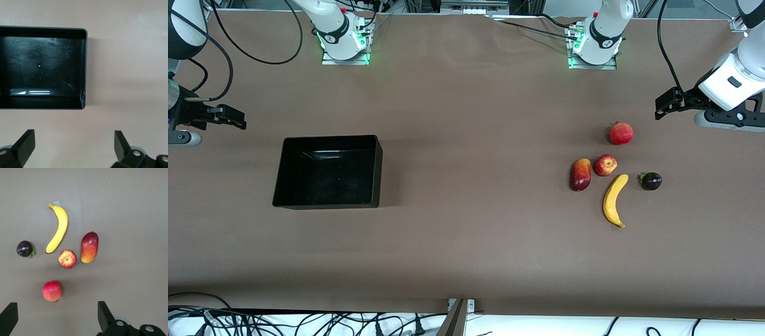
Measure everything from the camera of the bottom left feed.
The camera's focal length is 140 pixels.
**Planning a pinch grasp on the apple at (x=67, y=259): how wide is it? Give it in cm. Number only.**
6.3

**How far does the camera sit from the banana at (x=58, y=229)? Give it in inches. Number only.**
20.0

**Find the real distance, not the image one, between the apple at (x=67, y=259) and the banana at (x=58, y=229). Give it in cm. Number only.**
11.6

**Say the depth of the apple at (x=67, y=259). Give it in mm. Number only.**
497

